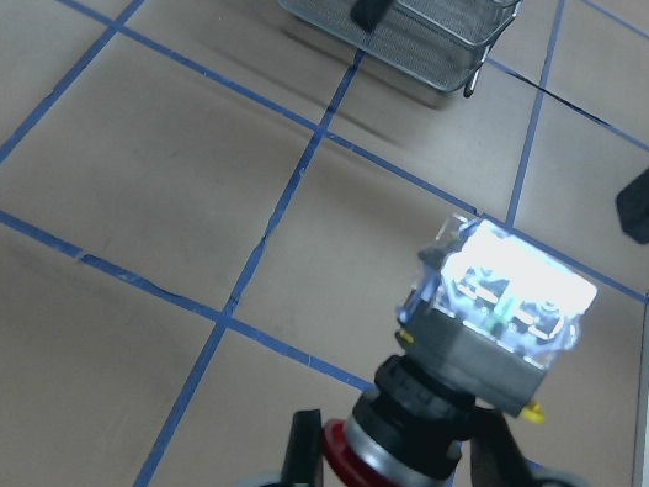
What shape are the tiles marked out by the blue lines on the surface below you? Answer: They are four-sided, like squares or rectangles, seen at an angle.
what is distance of the button at (471, 348) to the camera Answer: 5.1 inches.
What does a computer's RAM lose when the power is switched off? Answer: The data stored in it
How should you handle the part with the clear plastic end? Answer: Hold it firmly by its solid body and avoid squeezing or knocking the clear plastic end.
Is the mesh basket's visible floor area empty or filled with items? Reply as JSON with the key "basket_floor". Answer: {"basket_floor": "empty"}
